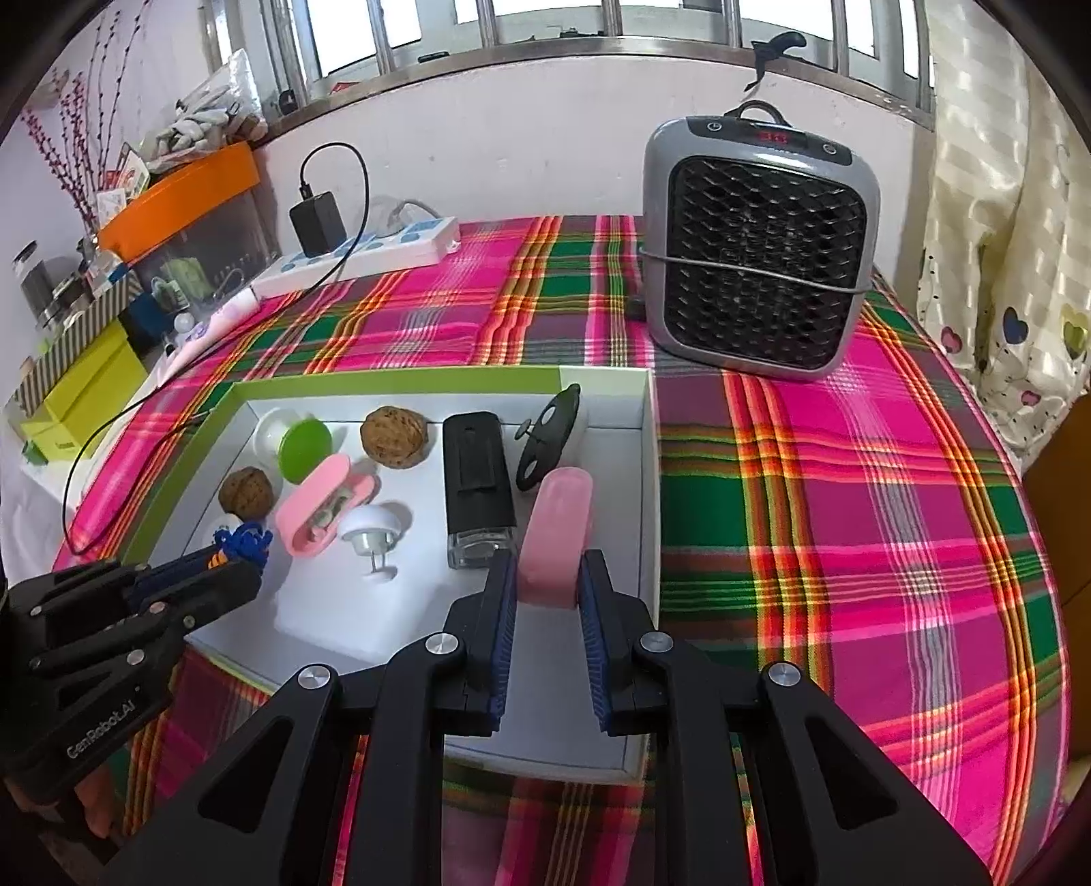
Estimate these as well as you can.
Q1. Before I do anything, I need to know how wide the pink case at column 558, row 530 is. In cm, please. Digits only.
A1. 1.9

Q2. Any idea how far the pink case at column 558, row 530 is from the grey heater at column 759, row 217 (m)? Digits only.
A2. 0.152

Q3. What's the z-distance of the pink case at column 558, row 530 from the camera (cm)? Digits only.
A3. 12.2

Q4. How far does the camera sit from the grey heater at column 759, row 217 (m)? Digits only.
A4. 0.140

